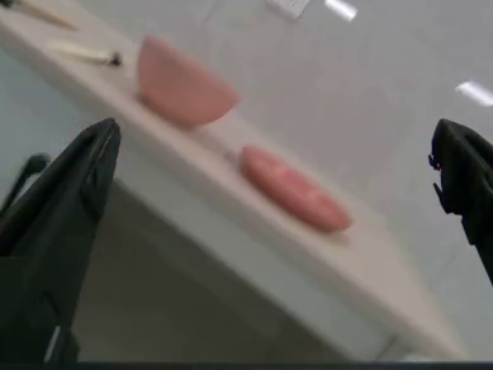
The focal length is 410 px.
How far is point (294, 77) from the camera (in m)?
0.963
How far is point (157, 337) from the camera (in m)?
0.693
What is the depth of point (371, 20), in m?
0.906
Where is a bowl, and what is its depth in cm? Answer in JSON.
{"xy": [186, 95], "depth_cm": 47.0}
